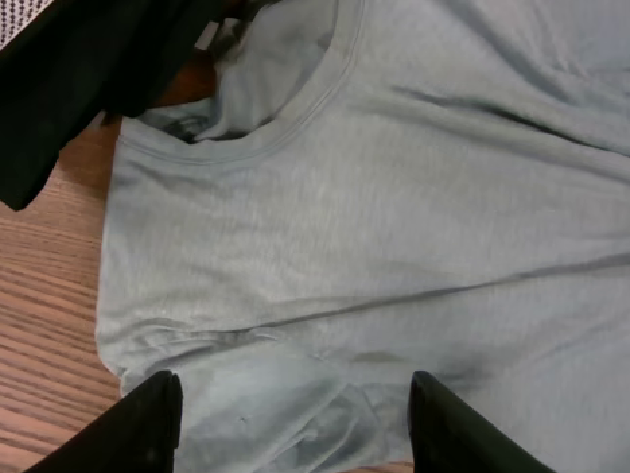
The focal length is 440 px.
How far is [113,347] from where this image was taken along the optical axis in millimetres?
244

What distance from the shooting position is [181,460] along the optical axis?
25.7 cm

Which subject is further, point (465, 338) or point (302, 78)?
point (465, 338)

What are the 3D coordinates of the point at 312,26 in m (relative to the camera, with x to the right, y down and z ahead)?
(-0.001, -0.125, 0.259)

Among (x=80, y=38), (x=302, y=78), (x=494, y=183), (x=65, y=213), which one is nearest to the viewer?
(x=80, y=38)

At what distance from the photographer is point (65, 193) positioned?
0.765 feet

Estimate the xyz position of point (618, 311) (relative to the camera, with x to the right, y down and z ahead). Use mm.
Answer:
(219, 54, 321)

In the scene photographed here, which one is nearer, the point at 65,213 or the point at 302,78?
the point at 65,213

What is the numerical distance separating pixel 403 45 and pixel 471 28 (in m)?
0.049

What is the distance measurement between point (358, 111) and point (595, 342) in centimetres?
23.7

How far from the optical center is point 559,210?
305mm

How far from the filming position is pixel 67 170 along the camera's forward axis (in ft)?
0.763

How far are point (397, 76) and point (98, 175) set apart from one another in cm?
18.7

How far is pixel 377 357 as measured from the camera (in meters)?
0.280

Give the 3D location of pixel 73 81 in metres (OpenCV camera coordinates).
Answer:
(-0.074, -0.047, 0.130)

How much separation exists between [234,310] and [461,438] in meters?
0.204

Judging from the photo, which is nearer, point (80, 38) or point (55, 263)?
point (80, 38)

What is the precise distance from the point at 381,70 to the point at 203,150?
0.390ft

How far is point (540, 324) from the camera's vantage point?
0.307 meters

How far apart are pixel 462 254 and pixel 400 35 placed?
5.65 inches

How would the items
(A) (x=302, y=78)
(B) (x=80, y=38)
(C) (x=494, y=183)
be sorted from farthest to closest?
(C) (x=494, y=183)
(A) (x=302, y=78)
(B) (x=80, y=38)

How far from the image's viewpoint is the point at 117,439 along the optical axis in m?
0.064

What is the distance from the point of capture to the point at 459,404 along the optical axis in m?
0.077
